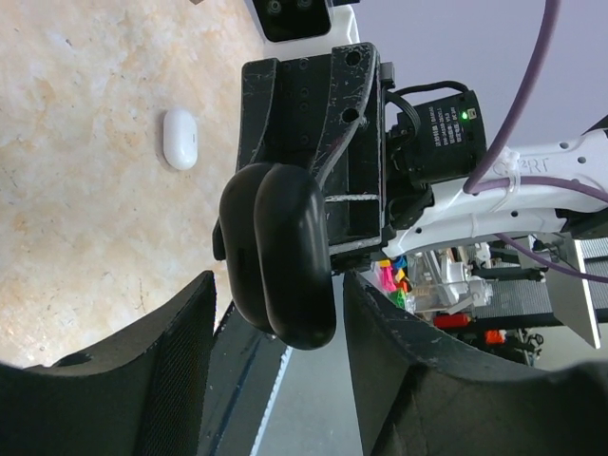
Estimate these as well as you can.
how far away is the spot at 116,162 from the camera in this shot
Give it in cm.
roughly 36.4 centimeters

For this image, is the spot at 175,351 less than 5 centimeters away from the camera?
nope

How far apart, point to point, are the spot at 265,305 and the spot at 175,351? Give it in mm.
roughly 57 millimeters

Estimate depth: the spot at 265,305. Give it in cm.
roughly 14.1 centimeters

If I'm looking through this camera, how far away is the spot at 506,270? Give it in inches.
roughly 56.3 inches

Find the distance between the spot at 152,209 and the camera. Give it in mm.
roughly 392 millimeters

